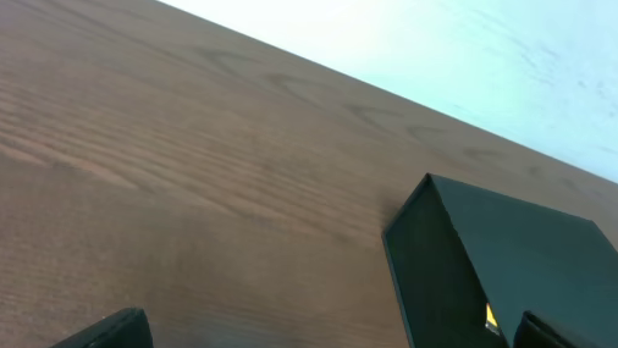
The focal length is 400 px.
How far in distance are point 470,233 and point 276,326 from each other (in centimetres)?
15.0

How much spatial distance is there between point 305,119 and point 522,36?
39.5 centimetres

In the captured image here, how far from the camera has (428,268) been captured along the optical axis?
289 mm

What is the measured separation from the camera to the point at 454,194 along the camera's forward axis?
308 mm

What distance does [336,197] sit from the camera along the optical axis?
1.270ft

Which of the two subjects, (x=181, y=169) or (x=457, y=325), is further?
(x=181, y=169)

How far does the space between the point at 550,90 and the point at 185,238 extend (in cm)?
66.1

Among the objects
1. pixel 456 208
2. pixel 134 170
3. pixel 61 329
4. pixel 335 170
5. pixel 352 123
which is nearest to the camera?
pixel 61 329

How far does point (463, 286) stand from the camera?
0.820 ft

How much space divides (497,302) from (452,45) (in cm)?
48.8

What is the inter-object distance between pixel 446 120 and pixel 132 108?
47.8cm

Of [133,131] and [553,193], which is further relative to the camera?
[553,193]

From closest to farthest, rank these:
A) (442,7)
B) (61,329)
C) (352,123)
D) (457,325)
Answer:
(61,329) → (457,325) → (352,123) → (442,7)

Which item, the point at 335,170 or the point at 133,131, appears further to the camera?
the point at 335,170

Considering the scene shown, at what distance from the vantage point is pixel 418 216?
32.2 centimetres

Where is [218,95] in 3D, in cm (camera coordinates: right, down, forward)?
(-9.8, -8.4, 43.8)

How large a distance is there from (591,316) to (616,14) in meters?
0.562

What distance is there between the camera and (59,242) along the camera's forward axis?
0.815 feet

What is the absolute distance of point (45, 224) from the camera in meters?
0.254

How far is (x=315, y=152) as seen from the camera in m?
0.430

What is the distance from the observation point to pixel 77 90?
14.05 inches

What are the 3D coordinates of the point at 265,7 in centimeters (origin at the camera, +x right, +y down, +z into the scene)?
(-6.1, -23.4, 57.4)

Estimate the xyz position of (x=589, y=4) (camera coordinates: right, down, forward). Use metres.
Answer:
(0.427, -0.259, 0.588)
